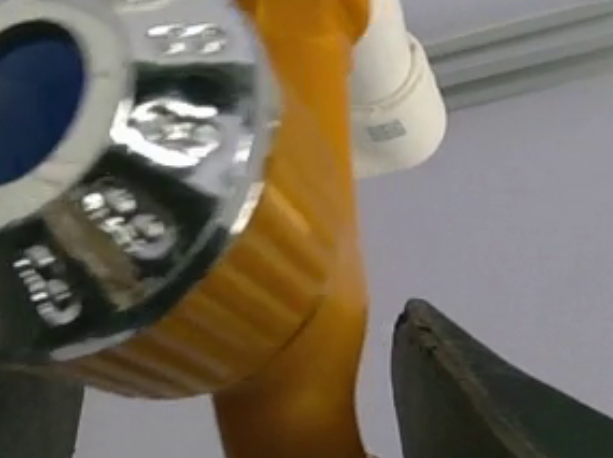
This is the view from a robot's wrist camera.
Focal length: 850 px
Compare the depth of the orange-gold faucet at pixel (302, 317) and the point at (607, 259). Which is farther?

the point at (607, 259)

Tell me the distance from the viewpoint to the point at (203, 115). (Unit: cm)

~7.1 cm

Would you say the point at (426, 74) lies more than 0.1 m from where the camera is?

yes

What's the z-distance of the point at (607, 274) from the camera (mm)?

~434 mm

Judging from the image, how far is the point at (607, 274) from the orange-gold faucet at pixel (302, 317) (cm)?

~37.8 cm

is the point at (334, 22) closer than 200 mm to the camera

yes

